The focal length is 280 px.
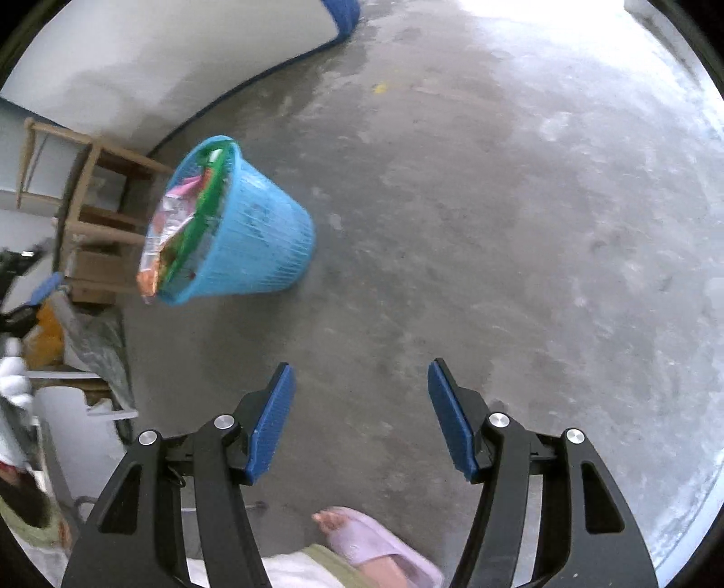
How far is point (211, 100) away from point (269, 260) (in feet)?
2.917

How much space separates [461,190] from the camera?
1.219ft

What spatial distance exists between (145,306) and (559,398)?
1225mm

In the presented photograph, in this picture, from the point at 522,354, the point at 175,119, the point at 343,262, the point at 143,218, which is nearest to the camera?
the point at 522,354

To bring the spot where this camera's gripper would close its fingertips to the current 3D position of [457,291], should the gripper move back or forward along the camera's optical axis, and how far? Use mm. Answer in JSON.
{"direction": "forward", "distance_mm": 238}

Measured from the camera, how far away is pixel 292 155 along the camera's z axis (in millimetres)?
534

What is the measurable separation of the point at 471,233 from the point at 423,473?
1.199 feet

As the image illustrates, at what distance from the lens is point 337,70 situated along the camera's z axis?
1.687 ft

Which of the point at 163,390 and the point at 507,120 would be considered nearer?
the point at 507,120

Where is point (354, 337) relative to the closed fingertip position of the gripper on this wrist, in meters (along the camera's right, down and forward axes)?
(-0.009, 0.025, 0.302)

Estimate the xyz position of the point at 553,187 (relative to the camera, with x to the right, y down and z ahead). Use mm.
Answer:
(279, -161, 308)

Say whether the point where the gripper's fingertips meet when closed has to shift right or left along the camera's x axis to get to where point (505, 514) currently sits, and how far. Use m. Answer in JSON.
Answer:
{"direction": "right", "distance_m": 0.031}

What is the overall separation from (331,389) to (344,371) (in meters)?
0.040

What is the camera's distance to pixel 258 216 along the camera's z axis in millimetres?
330

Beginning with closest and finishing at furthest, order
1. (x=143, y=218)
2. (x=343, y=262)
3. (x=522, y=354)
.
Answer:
(x=522, y=354)
(x=343, y=262)
(x=143, y=218)

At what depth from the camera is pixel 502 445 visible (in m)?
0.062

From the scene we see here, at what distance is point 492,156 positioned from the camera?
0.351 m

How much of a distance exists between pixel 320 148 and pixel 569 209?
0.462 m

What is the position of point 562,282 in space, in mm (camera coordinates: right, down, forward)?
(270, -20, 301)

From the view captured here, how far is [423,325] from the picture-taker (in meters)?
0.385

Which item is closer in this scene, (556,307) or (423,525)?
(556,307)

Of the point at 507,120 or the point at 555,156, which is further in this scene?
the point at 507,120

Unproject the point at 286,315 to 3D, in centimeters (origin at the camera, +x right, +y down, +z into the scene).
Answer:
(-13.3, 3.1, 49.6)

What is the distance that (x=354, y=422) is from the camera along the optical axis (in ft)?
1.374

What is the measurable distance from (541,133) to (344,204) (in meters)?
0.361

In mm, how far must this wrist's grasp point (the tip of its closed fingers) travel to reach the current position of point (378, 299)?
292

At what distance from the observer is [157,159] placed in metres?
1.006
